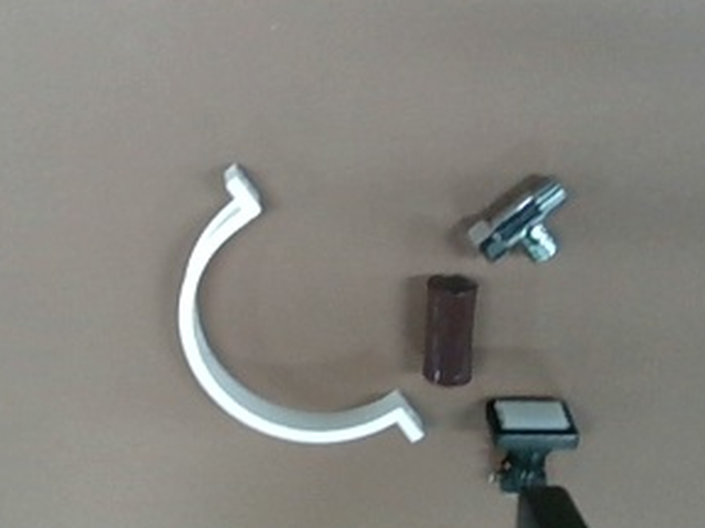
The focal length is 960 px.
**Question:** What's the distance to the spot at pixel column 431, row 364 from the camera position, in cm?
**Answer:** 57.8cm.

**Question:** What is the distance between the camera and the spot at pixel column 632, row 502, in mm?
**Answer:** 642mm.

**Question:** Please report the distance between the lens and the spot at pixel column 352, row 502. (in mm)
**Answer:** 630mm.

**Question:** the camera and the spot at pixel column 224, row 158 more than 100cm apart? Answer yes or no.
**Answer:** No.

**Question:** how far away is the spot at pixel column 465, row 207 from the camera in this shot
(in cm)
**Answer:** 56.4cm.

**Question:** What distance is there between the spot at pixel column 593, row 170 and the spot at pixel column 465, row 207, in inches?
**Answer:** 3.0in.

